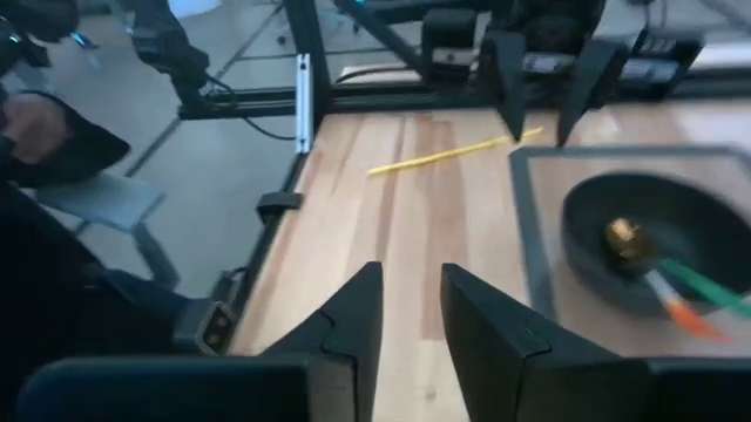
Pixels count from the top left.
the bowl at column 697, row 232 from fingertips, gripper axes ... Right by 0.284 m, down by 0.083 m, forward by 0.226 m
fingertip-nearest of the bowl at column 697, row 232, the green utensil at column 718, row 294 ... The green utensil
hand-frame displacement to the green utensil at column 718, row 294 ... Right by 0.242 m, down by 0.099 m, forward by 0.147 m
